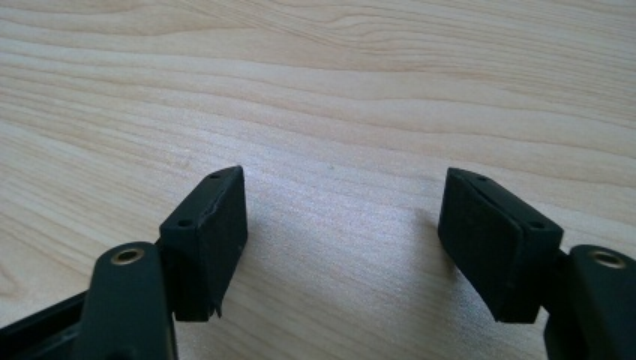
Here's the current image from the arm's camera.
The spot at pixel (228, 32) sits 0.153 m from the camera.
Between the spot at pixel (179, 62) and the spot at pixel (426, 285), the one more in the foreground is the spot at pixel (426, 285).
The spot at pixel (359, 158) is at a depth of 0.119 m.
The picture puts the spot at pixel (567, 260) at a depth of 0.061 m.
The spot at pixel (144, 24) lies at roughly 0.156 m from the camera.
Along the camera's viewing axis, the spot at pixel (210, 125) is 0.126 m out.
The 3D distance between the spot at pixel (426, 285) and the spot at pixel (359, 158) comes to 0.049 m.
